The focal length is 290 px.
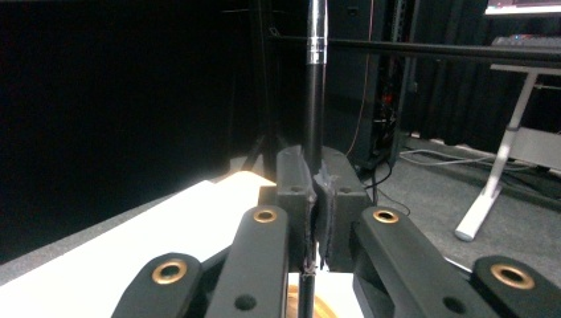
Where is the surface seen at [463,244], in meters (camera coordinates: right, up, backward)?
(0.784, -0.360, -1.211)

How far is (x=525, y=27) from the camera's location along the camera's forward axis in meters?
1.457

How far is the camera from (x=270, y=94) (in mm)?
1357

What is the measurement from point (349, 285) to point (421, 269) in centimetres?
32.1

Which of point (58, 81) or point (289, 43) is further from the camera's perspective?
point (289, 43)

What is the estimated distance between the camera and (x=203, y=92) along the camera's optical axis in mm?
1169

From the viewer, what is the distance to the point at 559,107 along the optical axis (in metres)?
1.268

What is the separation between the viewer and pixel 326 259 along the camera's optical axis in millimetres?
82

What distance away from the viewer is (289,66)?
4.868 ft

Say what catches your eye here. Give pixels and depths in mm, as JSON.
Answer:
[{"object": "pen", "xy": [316, 80], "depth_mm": 93}]

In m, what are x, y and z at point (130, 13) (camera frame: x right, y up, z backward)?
(-0.436, 0.426, -0.834)

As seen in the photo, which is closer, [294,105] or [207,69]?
[207,69]

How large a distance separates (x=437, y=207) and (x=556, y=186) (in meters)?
0.663

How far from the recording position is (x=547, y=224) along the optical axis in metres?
1.288

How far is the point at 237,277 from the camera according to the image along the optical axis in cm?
5.3

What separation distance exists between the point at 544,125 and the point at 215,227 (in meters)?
1.608

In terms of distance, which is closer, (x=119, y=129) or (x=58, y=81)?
(x=58, y=81)

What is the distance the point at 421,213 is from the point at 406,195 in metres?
0.150
